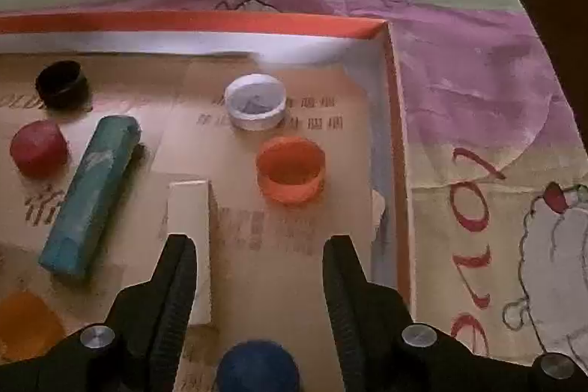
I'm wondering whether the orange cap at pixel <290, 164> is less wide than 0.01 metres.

No.

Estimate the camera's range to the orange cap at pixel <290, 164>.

20.0 centimetres.

